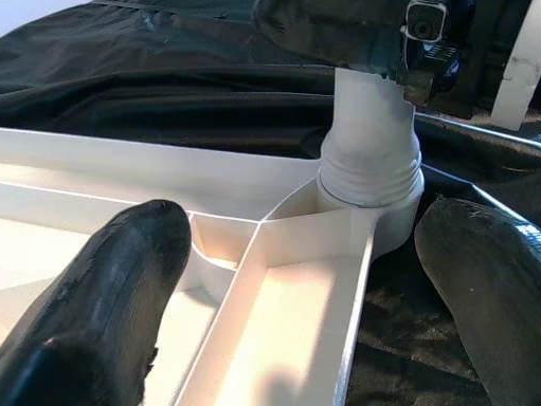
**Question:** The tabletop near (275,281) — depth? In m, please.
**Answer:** 0.209 m.

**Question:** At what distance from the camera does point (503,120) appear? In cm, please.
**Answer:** 13.5 cm.

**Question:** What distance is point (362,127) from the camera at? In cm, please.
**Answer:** 19.2 cm.

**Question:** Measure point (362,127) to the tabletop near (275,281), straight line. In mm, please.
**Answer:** 84 mm.

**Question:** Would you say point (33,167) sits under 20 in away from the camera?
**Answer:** Yep.

